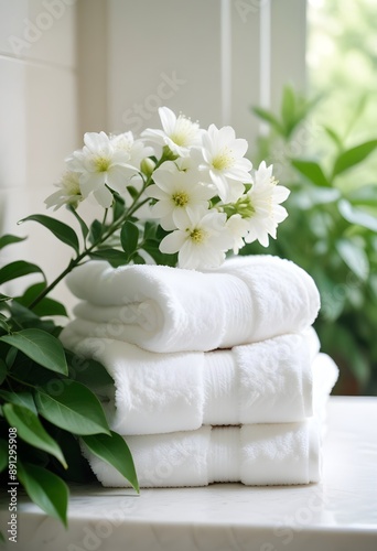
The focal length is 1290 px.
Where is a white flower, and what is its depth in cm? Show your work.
Position in the image: (265, 206)
Edges: (262, 245), (270, 165)
Apparent size = √((270 − 262)² + (245 − 165)²) = 80 px
Real size ≈ 8.9 cm
Distance = focal length × real size / apparent size = 1290 × 8.9 / 80 = 143.5 cm
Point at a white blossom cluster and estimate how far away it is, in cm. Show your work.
Position in the image: (181, 186)
Edges: (71, 155), (287, 215)
Apparent size = √((287 − 71)² + (215 − 155)²) = 224 px
Real size ≈ 25.0 cm
Distance = focal length × real size / apparent size = 1290 × 25.0 / 224 = 144.0 cm
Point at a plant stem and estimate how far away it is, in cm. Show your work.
Position in the image: (103, 235)
Edges: (31, 309), (169, 153)
Apparent size = √((169 − 31)² + (309 − 153)²) = 208 px
Real size ≈ 24.4 cm
Distance = focal length × real size / apparent size = 1290 × 24.4 / 208 = 151.3 cm
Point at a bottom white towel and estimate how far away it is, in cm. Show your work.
Position in the image: (232, 451)
Edges: (97, 477), (322, 431)
Apparent size = √((322 − 97)² + (477 − 431)²) = 230 px
Real size ≈ 24.9 cm
Distance = focal length × real size / apparent size = 1290 × 24.9 / 230 = 139.7 cm
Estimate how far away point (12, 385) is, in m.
1.38
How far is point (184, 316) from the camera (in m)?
1.38
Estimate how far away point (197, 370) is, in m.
1.40
